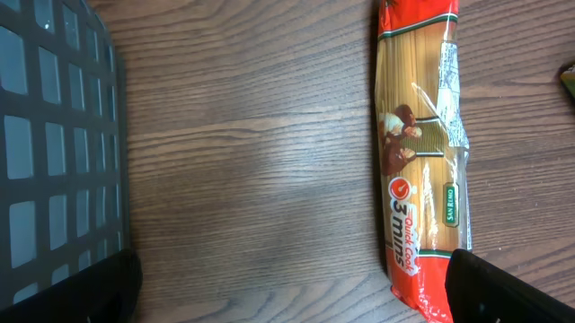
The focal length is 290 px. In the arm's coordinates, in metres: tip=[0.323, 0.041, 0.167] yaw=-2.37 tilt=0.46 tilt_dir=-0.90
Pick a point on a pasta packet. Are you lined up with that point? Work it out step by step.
Pasta packet: pixel (424, 143)
Where the gripper would land: (278, 200)
Gap right in the image ~ 0.111 m
Gap up in the image ~ 0.050 m
Image right, in the arm's axes = (cos(yaw), sin(yaw)) = (cos(-2.37), sin(-2.37)) = (-0.717, -0.697)
Image up, in the arm's axes = (-sin(yaw), cos(yaw)) = (0.697, -0.717)
Move = gap right * image right + gap up * image up = 0.111 * (-0.717, -0.697) + 0.050 * (0.697, -0.717) = (-0.045, -0.113) m
Goal = tip + move = (0.323, 0.041) + (-0.045, -0.113) = (0.278, -0.072) m
Length of the move = sqrt((-0.045)**2 + (-0.113)**2) = 0.122 m
Lined up (within 0.02 m)? 0.122 >= 0.02, so no
